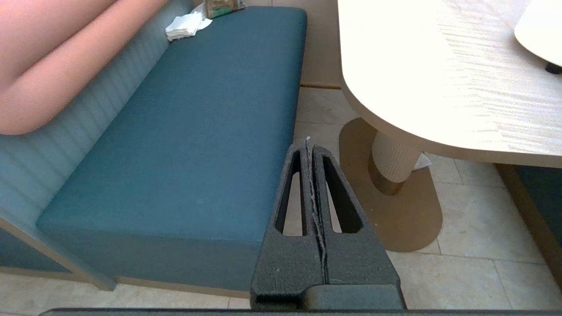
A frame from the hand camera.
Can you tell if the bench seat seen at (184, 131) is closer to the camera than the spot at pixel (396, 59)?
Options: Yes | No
No
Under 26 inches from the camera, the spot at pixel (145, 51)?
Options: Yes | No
No
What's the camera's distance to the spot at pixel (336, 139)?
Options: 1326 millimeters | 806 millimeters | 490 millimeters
1326 millimeters
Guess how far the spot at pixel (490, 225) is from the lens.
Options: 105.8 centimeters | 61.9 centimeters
105.8 centimeters
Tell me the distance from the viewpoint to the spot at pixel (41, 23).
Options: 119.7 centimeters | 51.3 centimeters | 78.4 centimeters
51.3 centimeters
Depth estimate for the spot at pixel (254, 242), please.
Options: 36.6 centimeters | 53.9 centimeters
53.9 centimeters
